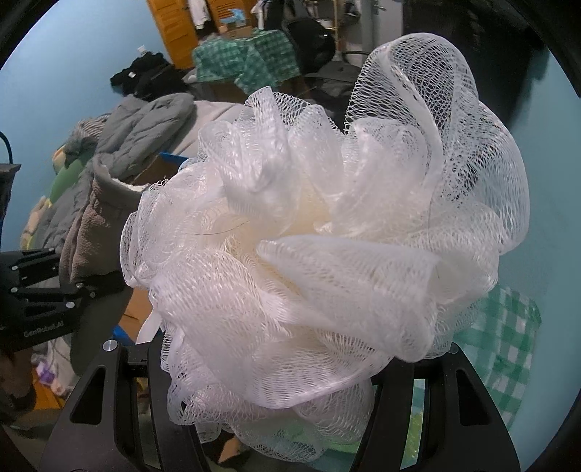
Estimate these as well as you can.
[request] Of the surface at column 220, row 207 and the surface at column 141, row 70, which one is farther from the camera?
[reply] the surface at column 141, row 70
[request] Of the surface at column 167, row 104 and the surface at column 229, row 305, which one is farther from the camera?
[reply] the surface at column 167, row 104
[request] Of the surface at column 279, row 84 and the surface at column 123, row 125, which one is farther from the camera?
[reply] the surface at column 279, row 84
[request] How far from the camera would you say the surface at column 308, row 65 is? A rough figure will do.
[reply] 0.86 m
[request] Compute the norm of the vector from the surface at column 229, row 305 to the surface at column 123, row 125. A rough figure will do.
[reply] 1.31 m
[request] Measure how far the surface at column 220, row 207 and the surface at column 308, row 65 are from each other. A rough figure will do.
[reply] 1.16 m
